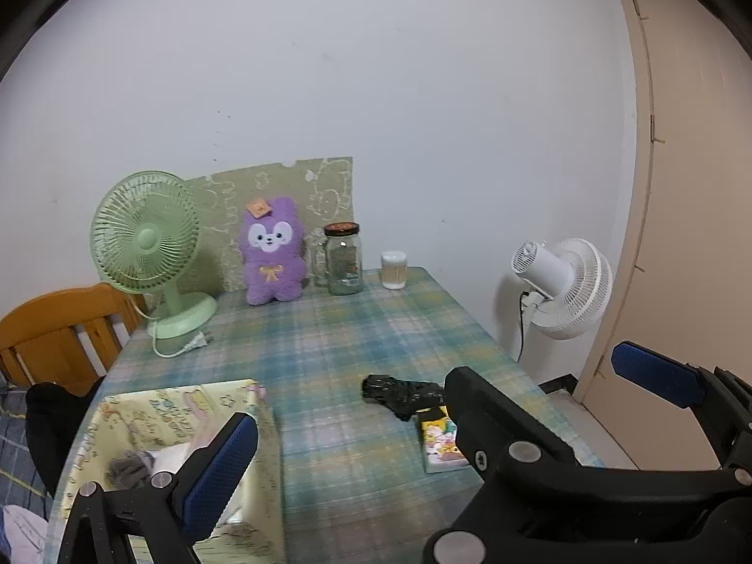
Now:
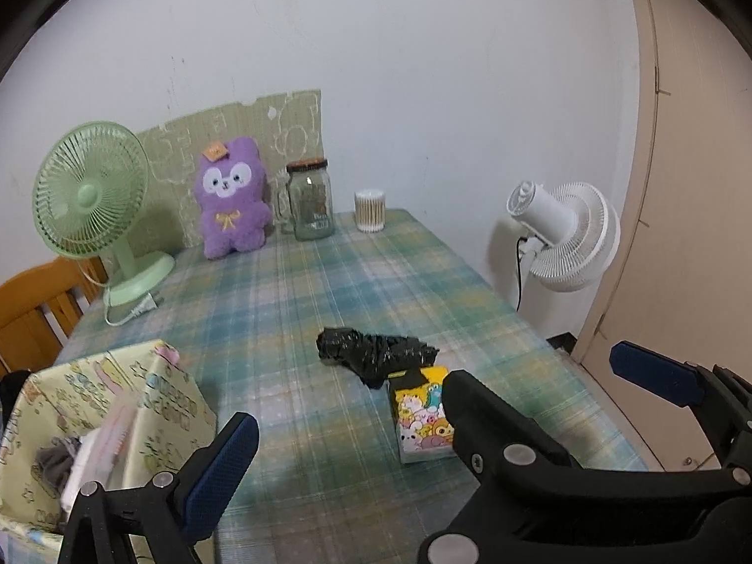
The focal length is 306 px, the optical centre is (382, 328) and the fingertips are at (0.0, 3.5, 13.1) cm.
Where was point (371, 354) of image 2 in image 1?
[403, 395]
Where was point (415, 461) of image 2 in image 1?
[437, 471]
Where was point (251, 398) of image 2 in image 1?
[308, 427]
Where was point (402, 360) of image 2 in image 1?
[427, 400]
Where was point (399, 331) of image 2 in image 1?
[422, 378]
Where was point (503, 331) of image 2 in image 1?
[503, 378]
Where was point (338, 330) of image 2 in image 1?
[380, 376]
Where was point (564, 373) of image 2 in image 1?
[550, 410]
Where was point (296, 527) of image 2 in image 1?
[350, 519]
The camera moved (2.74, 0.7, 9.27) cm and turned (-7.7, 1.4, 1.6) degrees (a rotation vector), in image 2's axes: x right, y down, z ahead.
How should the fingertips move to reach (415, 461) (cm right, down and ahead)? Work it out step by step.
Match in image 1: (437, 471)
Lens distortion: too large to triangulate
Estimated depth ≈ 20.8 cm
Right of the camera ≈ 2.5 cm
Down from the camera ≈ 9.7 cm
Offset = (right, down, depth) − fingertips = (2.5, 9.7, 20.8) − (0.0, 3.5, 13.1) = (2.5, 6.2, 7.7) cm
Between the fingers? no
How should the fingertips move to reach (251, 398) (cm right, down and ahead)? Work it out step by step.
Match in image 1: (308, 427)
Lens distortion: too large to triangulate
Estimated depth ≈ 26.0 cm
Right of the camera ≈ -12.0 cm
Down from the camera ≈ 6.5 cm
Offset = (right, down, depth) − fingertips = (-12.0, 6.5, 26.0) − (0.0, 3.5, 13.1) = (-12.0, 3.0, 12.9) cm
Between the fingers? no
